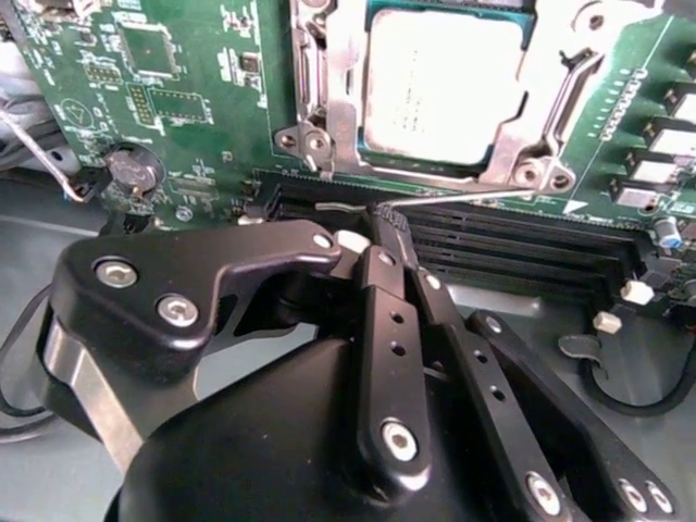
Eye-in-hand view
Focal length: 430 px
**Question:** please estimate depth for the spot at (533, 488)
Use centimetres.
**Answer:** It's about 6.5 centimetres away.

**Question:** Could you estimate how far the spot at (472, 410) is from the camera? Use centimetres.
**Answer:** 8.1 centimetres or so.

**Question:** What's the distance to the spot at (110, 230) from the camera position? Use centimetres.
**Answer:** The camera is 18.9 centimetres from the spot at (110, 230).

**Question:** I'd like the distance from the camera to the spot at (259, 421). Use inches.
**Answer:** About 2.6 inches.

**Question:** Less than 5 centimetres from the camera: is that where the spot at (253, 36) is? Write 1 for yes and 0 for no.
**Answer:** 0

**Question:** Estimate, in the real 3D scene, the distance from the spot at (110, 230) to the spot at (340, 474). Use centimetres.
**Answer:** Estimated: 16.9 centimetres.

